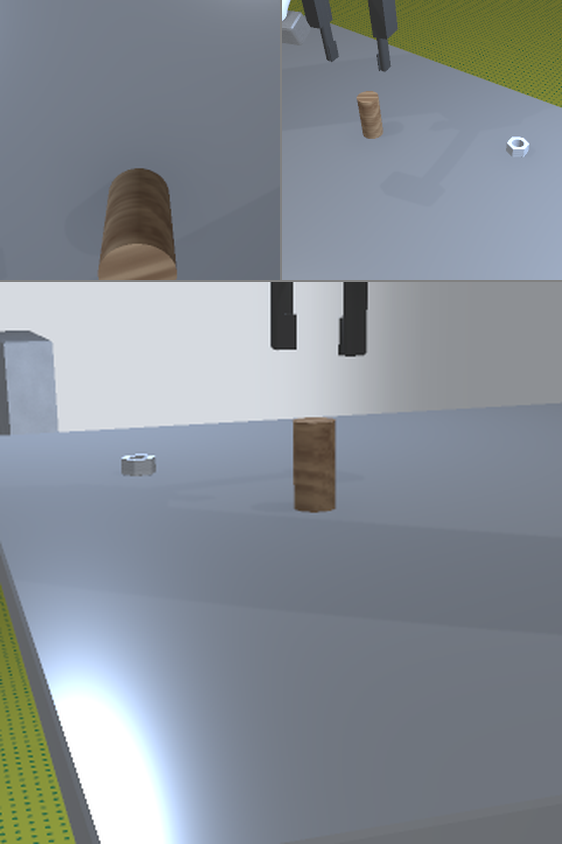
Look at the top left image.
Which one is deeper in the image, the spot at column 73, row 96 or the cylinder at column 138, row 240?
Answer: spot at column 73, row 96
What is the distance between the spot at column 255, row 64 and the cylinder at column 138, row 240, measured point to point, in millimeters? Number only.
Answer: 95
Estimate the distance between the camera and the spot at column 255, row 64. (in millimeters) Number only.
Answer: 204
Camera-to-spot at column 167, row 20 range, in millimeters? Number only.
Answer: 197
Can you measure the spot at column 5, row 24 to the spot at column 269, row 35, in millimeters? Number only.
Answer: 117
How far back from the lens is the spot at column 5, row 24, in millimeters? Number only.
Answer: 197
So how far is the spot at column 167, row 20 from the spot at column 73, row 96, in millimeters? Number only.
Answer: 54
